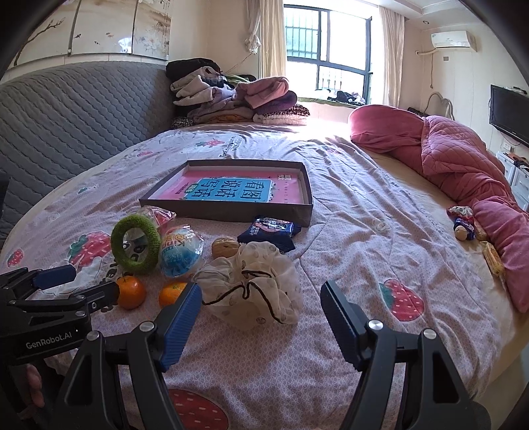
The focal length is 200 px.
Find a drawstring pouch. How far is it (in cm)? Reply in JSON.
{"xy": [255, 281], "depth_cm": 16.1}
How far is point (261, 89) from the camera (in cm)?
111.4
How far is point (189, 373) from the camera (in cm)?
12.9
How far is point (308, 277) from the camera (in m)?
0.223
